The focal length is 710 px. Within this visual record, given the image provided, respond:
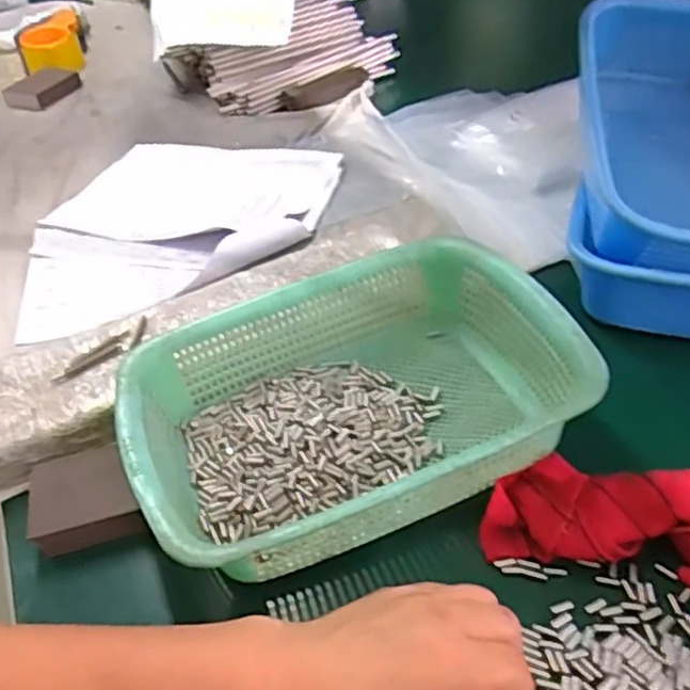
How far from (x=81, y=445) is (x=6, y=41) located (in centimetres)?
102.7

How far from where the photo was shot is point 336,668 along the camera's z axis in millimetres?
325

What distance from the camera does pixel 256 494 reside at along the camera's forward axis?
0.471 m

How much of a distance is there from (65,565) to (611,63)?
64.5 centimetres

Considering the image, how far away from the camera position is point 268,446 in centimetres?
49.8

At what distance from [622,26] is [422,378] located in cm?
38.5

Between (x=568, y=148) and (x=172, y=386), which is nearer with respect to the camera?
(x=172, y=386)

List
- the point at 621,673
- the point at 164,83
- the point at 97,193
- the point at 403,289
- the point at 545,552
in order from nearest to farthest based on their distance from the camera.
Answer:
the point at 621,673 < the point at 545,552 < the point at 403,289 < the point at 97,193 < the point at 164,83

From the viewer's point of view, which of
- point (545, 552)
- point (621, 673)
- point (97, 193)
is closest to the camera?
point (621, 673)

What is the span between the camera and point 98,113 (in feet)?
3.448

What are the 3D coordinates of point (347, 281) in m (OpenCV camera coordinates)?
(0.002, -0.049, 0.568)

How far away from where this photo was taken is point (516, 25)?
155.7 centimetres

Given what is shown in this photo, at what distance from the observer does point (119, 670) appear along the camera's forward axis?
0.334 m

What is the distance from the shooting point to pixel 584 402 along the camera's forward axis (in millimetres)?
423

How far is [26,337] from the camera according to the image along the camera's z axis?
665mm

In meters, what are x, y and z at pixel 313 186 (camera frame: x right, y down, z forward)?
(-0.036, -0.176, 0.818)

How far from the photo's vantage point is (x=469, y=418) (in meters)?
0.526

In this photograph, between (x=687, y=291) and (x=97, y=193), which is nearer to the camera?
(x=687, y=291)

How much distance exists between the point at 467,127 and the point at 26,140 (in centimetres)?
59.4

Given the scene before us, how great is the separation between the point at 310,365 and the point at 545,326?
190 millimetres

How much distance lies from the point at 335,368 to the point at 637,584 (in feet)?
0.888

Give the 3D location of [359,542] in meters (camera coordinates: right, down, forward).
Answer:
(0.009, 0.125, 0.443)

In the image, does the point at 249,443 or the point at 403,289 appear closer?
the point at 249,443
